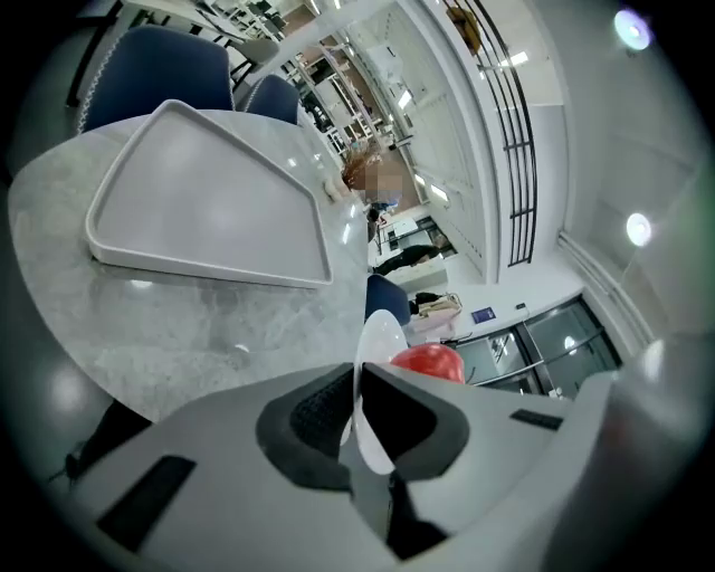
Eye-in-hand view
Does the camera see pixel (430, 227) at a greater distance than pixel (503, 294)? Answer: yes
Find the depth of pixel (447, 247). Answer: 16.8ft
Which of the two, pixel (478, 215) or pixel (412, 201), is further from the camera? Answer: pixel (412, 201)
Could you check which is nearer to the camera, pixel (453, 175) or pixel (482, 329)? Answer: pixel (482, 329)
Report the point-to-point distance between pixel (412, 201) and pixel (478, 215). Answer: 11.9ft
